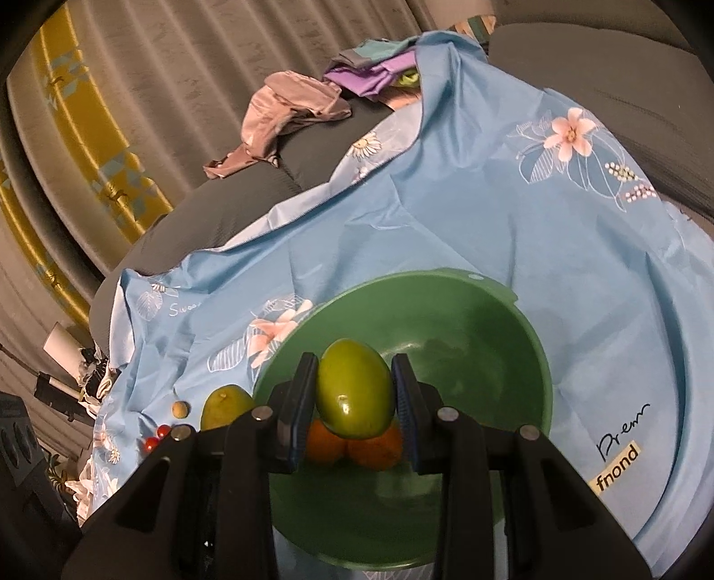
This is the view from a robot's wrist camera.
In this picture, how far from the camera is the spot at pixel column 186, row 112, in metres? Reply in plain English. The estimated depth of the spot at pixel column 186, row 112 from the camera is 0.69 metres.
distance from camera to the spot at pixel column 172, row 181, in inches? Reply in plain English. The spot at pixel column 172, row 181 sits 32 inches from the camera.
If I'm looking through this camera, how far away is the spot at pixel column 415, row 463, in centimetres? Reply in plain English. Seen from the camera, the spot at pixel column 415, row 463 lies at a depth of 7 centimetres.
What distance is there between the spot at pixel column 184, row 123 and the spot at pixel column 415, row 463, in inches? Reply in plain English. Measured point to point, the spot at pixel column 184, row 123 and the spot at pixel column 415, row 463 are 44 inches apart.
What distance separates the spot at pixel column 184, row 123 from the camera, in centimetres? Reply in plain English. The camera is separated from the spot at pixel column 184, row 123 by 71 centimetres.
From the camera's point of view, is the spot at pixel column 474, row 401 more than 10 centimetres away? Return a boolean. True
